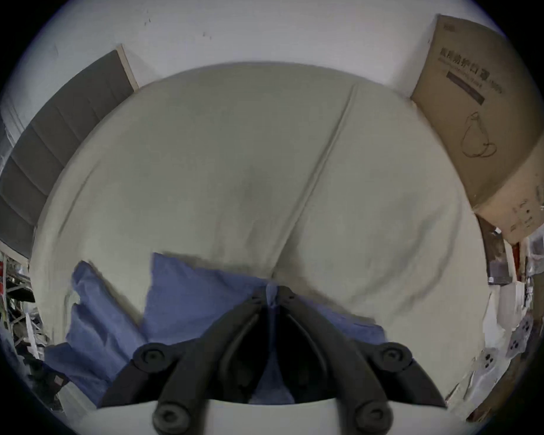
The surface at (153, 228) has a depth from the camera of 18.1cm.
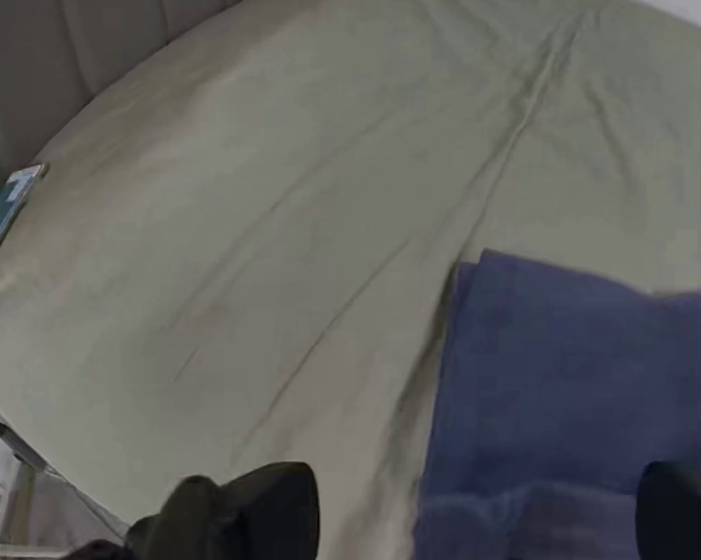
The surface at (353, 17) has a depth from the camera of 47.6cm.
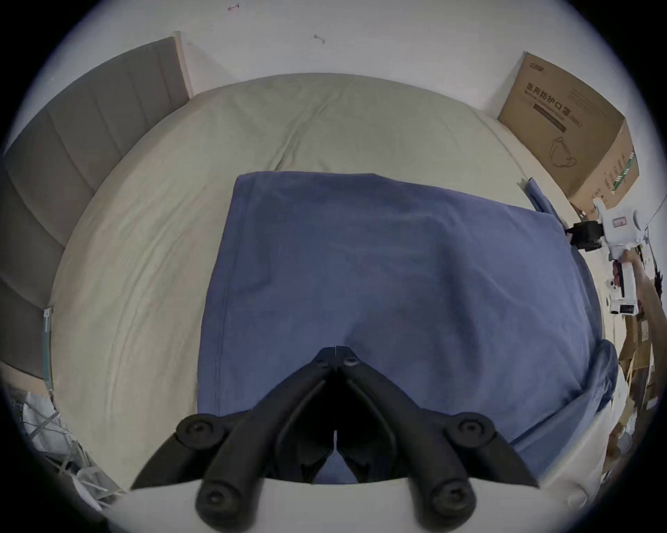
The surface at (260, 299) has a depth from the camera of 13.9cm.
